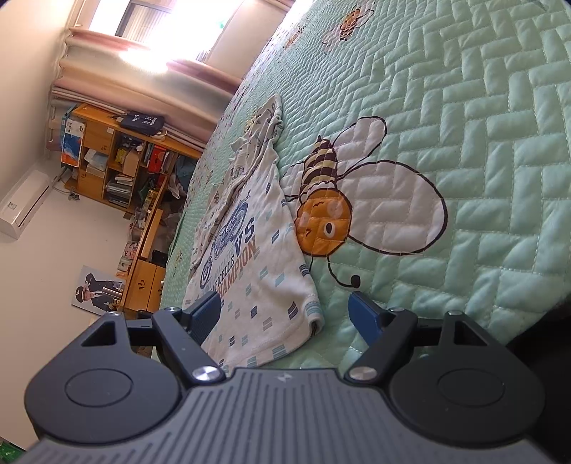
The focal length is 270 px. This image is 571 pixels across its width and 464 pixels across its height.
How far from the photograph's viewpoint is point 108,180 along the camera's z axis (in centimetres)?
234.4

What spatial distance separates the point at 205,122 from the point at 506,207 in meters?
2.591

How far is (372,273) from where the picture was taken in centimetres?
13.9

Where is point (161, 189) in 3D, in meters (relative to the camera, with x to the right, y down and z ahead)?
(-1.180, -0.411, 2.307)

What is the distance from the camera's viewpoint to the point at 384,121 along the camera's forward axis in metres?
0.170

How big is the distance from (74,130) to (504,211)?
2.974 meters

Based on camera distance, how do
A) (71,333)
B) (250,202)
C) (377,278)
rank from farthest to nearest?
(71,333)
(250,202)
(377,278)

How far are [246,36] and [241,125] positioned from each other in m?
1.898

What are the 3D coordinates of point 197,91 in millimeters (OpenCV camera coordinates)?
(-823, -1312, 2127)

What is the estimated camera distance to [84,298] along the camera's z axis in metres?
1.732

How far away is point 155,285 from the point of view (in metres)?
1.708

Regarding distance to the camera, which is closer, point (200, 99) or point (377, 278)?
point (377, 278)

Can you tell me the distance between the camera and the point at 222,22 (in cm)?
210.4

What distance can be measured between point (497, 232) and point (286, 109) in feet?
1.274

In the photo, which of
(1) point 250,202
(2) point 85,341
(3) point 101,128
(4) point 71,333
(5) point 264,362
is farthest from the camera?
(3) point 101,128

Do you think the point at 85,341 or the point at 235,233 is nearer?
the point at 85,341

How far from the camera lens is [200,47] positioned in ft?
6.863

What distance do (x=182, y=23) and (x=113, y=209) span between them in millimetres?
2257

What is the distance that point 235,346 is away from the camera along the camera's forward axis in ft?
0.849

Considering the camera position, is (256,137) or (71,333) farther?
(71,333)

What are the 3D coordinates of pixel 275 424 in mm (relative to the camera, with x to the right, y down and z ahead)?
(-2, 38, 43)

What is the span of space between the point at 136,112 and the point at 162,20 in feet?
4.228

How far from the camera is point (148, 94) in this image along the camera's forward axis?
6.698ft
